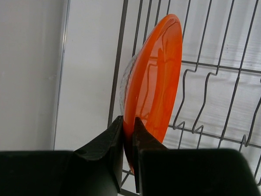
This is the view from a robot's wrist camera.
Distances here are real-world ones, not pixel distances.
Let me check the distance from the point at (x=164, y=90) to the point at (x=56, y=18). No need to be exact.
~31 centimetres
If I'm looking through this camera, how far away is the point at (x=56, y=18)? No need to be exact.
~37 centimetres
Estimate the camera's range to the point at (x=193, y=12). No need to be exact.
~28 centimetres
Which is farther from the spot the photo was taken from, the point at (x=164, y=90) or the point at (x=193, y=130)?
The point at (x=193, y=130)
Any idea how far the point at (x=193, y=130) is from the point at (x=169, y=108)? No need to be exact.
~12 centimetres
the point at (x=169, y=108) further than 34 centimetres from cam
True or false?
False
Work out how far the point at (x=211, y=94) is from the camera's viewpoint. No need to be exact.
~28 centimetres
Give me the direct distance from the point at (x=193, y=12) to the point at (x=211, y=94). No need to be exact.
~14 centimetres
